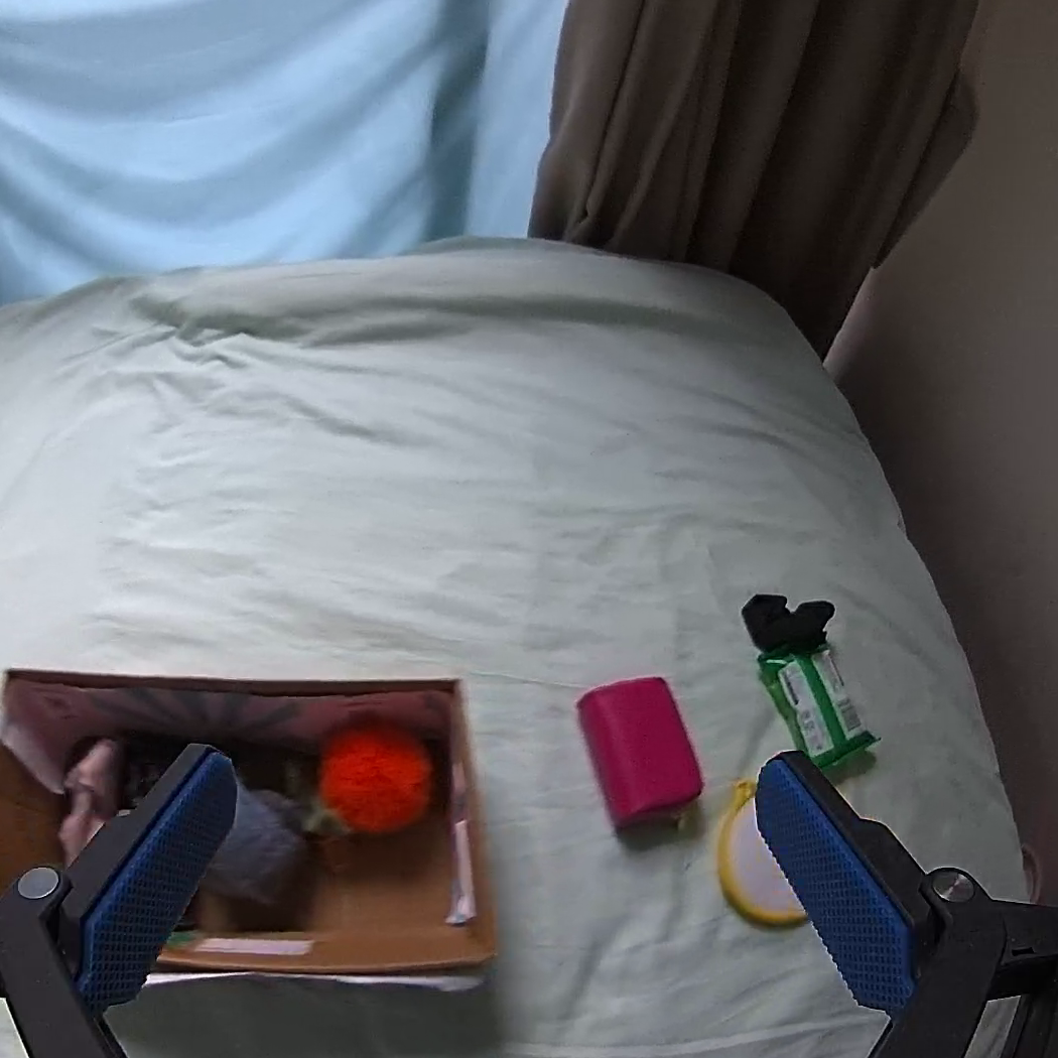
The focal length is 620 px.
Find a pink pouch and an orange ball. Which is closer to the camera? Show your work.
Pink pouch: at (640, 749), depth ≈ 43.1 cm
Orange ball: at (372, 762), depth ≈ 37.5 cm
Compare the depths: 37.5 < 43.1
Closer to the camera: orange ball
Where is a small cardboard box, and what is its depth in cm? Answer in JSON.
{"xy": [410, 903], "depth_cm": 38.5}
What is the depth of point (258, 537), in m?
0.55
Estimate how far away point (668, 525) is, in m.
0.60
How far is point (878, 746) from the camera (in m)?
0.48
